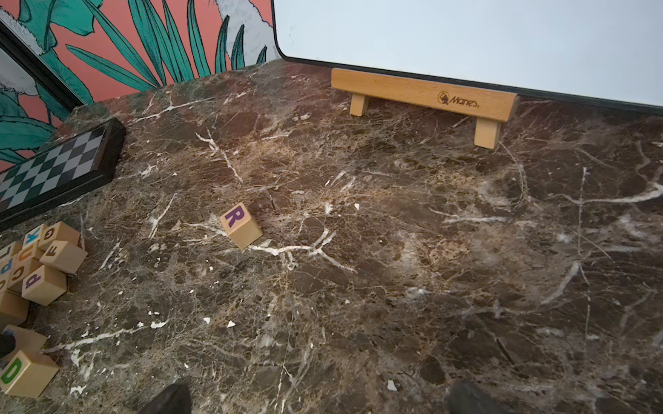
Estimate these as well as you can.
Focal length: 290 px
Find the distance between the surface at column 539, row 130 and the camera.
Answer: 0.300 m
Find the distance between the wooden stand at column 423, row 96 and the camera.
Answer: 0.295 m
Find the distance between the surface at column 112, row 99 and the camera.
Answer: 0.691 m
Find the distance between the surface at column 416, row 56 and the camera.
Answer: 0.307 m
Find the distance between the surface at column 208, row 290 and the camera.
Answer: 0.285 m
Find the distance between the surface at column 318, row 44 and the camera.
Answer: 0.377 m
